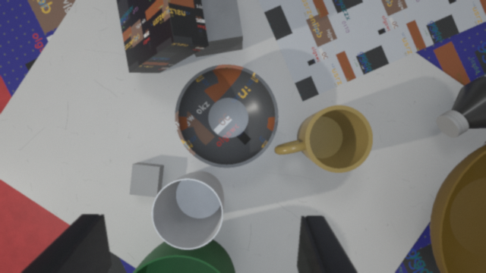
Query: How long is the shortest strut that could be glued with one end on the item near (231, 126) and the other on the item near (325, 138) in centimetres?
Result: 0.8
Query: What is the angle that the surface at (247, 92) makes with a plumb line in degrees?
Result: 53
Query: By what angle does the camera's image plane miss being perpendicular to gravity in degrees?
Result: 1
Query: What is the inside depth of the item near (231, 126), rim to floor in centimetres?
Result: 4.0
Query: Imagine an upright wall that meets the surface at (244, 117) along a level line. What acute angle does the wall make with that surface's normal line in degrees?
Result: 2
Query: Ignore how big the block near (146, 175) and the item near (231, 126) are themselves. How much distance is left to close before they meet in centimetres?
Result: 4.6
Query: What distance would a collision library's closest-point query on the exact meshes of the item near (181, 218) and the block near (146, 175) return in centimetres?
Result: 1.8
